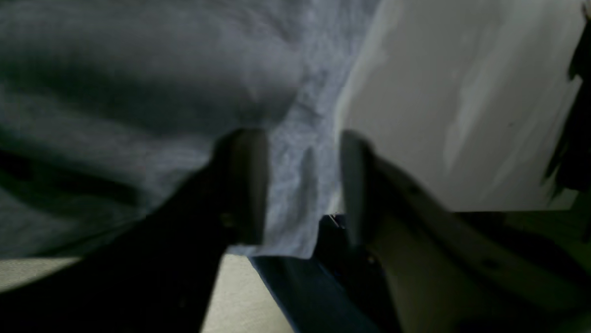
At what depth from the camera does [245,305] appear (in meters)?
1.227

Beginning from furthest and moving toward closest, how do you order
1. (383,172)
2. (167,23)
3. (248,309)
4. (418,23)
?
(248,309), (418,23), (167,23), (383,172)

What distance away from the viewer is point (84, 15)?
0.376 feet

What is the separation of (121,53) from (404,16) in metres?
0.187

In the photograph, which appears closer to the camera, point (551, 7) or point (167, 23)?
point (167, 23)

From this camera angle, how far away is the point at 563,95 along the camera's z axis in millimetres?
400

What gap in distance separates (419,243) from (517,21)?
33.9cm

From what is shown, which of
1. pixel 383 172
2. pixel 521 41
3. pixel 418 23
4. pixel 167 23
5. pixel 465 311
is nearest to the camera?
pixel 465 311

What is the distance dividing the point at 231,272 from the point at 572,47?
3.852 feet

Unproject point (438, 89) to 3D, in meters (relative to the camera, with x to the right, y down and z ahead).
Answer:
(0.136, -0.073, 0.252)

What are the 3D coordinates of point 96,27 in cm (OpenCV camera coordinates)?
(-8.4, -5.9, 11.6)

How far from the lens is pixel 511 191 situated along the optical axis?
0.436 meters

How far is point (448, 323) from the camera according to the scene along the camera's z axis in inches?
2.37

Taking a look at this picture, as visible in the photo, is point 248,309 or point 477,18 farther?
point 248,309

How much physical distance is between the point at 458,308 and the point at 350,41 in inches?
6.87

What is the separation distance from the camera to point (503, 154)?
1.226 feet

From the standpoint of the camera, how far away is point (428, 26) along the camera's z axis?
21.6 centimetres

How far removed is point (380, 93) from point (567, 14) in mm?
323

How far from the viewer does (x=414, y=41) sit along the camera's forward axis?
21.4 cm

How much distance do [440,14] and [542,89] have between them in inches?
10.61

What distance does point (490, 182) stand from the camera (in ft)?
1.274

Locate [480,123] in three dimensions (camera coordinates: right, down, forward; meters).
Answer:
(0.221, -0.051, 0.315)
